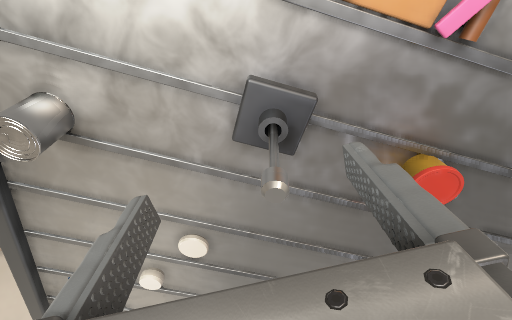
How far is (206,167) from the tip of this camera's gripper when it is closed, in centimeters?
32.4

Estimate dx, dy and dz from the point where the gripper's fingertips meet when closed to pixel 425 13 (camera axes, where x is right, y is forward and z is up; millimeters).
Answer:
(206, 169, 188)

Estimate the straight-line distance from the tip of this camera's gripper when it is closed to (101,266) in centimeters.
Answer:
7.8

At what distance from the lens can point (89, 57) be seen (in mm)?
366

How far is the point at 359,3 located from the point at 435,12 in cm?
9.1

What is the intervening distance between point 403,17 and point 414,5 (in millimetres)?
15

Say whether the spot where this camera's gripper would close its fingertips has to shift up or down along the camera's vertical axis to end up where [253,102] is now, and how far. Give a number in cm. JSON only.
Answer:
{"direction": "up", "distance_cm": 9.2}

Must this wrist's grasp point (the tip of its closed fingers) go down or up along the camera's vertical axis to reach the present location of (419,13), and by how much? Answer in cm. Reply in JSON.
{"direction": "up", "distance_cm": 18.8}

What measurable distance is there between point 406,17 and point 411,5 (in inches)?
0.50

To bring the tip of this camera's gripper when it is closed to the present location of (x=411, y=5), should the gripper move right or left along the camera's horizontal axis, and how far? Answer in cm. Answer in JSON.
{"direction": "right", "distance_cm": 18.7}

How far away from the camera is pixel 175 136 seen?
443 millimetres

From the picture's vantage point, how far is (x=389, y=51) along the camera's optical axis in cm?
35.6

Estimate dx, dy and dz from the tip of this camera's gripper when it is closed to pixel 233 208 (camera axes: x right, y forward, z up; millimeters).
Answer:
(-39, 380, -81)

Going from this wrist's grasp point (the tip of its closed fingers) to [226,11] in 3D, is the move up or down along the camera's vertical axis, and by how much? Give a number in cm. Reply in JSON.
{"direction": "up", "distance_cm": 19.7}

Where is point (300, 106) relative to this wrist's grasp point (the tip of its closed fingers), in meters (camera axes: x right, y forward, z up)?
(0.066, 0.216, 0.087)

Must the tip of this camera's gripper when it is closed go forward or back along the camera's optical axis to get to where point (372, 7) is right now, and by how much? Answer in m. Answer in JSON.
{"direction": "forward", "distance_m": 0.168}

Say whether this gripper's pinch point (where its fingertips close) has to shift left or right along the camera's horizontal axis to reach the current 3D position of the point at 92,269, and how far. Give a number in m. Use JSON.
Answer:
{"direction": "left", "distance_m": 0.058}

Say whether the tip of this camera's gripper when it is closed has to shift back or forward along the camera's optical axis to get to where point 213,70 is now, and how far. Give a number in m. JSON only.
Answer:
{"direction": "forward", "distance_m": 0.225}

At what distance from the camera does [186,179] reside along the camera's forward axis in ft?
1.62

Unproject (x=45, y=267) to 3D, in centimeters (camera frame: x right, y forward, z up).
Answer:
(-51.9, 67.2, -26.5)
